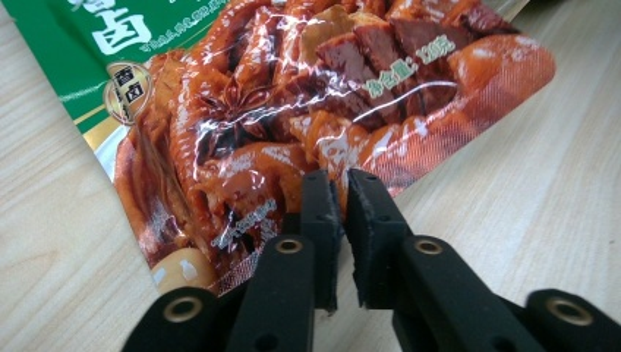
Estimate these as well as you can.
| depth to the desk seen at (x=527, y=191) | 12.2 cm |
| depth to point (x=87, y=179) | 12.7 cm |
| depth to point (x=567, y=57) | 15.3 cm |
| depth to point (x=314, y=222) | 7.0 cm |
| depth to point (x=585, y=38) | 15.8 cm |
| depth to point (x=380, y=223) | 6.9 cm |
